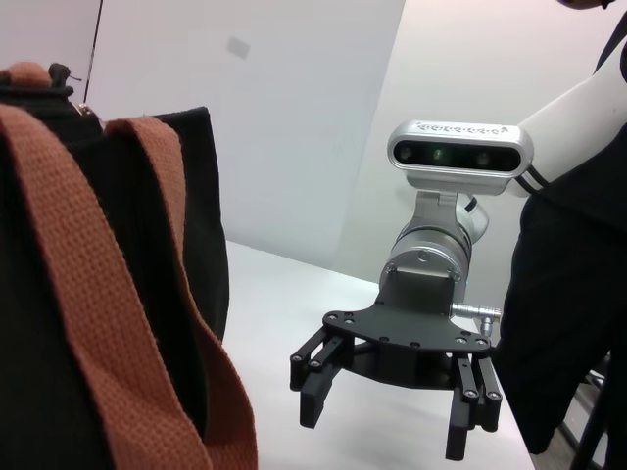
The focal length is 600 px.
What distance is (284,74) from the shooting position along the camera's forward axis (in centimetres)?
82.4

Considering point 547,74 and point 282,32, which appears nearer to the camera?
point 282,32

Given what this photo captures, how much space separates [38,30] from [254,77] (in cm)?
26.9

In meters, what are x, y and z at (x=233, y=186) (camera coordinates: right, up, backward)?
(-0.107, 0.075, -0.872)

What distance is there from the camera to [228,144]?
852 millimetres

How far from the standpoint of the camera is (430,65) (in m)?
1.53

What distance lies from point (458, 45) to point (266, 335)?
1197 mm

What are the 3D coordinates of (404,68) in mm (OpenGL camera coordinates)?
(248, 435, -1534)

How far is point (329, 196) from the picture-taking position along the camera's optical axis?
2.908 ft

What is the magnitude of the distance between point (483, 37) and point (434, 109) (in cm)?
20.7

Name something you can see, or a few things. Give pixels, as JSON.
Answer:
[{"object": "bag", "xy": [59, 295]}]

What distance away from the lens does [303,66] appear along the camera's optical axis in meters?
0.82

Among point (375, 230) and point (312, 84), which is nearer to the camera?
point (312, 84)

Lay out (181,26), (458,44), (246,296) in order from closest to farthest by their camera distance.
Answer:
(246,296) → (181,26) → (458,44)

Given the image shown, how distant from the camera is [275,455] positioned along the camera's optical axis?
1.249 feet

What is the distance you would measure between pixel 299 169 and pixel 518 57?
3.088 ft

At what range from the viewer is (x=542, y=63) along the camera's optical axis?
5.089 ft

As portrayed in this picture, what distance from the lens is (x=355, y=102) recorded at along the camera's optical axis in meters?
0.84
